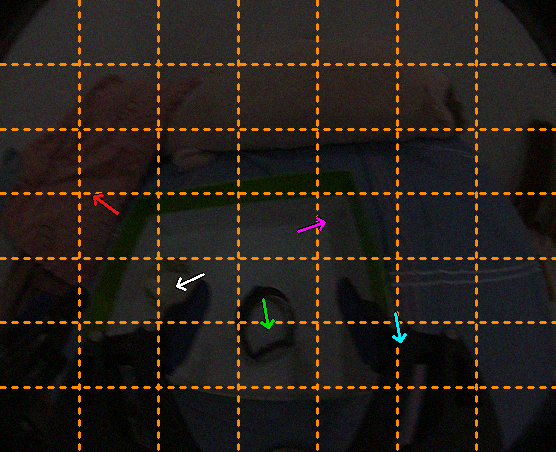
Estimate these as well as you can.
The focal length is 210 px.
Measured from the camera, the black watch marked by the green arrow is 19.2 centimetres away.
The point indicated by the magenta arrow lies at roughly 26.3 centimetres from the camera.
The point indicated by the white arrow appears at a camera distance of 20.2 centimetres.
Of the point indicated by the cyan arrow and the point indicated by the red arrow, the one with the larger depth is the point indicated by the red arrow.
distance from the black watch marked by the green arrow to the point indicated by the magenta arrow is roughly 14.2 centimetres
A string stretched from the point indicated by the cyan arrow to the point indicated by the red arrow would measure 45.5 centimetres.
